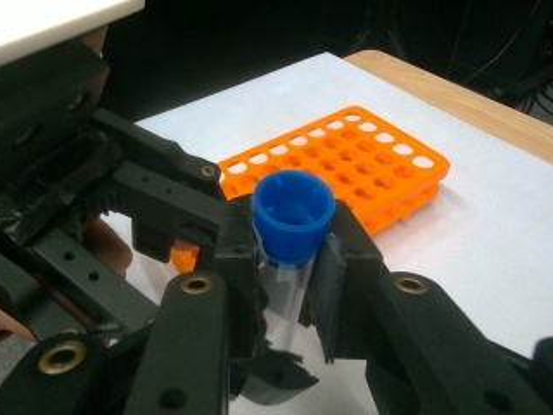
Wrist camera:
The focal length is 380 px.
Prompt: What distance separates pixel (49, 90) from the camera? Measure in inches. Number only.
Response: 4.3

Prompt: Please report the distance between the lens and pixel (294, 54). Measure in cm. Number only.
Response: 140.3

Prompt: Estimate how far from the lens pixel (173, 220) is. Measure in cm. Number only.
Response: 14.2

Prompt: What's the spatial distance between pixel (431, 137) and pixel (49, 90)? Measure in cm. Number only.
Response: 40.7

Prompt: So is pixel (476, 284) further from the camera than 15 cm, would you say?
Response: yes

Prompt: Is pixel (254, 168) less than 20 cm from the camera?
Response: no

